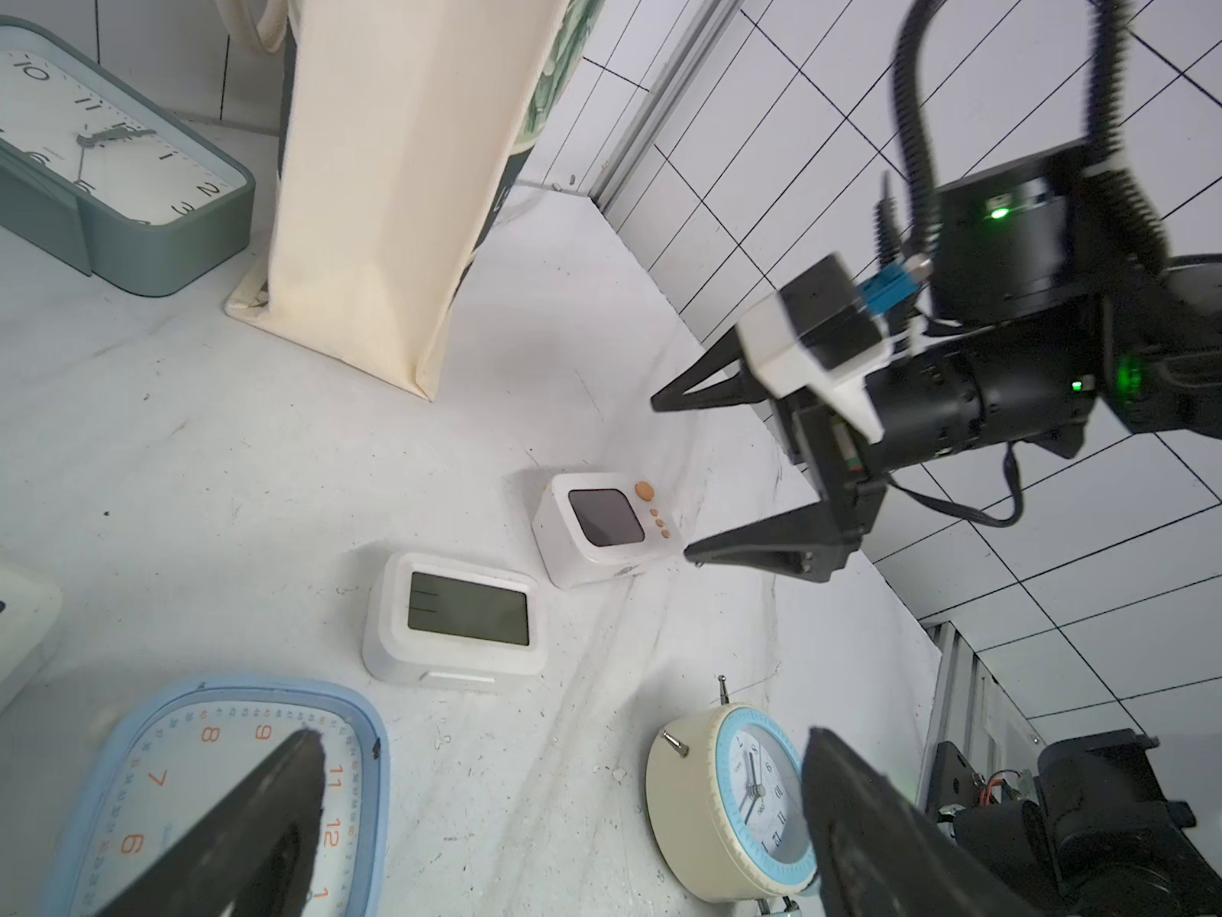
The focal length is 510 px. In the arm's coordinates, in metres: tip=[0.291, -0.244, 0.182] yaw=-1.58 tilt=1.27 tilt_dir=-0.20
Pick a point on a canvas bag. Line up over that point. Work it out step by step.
Canvas bag: at (421, 90)
Going straight down, the gripper lands at: (345, 855)
Error right in the picture: about -0.071 m (measured parallel to the ground, though from here the point appears right of the landing spot)
Error up in the picture: about 0.237 m
Picture right, in the arm's axes = (cos(yaw), sin(yaw)) = (cos(-1.58), sin(-1.58)) = (-0.009, -1.000)
Picture up, in the arm's axes = (-sin(yaw), cos(yaw)) = (1.000, -0.009)
Move = error right * picture right + error up * picture up = -0.071 * (-0.009, -1.000) + 0.237 * (1.000, -0.009) = (0.238, 0.069) m
New position = tip + move = (0.291, -0.244) + (0.238, 0.069) = (0.529, -0.175) m
Distance to move = sqrt(0.238^2 + 0.069^2) = 0.248 m
Lined up before moving (within 0.02 m)? 0.248 >= 0.02, so no
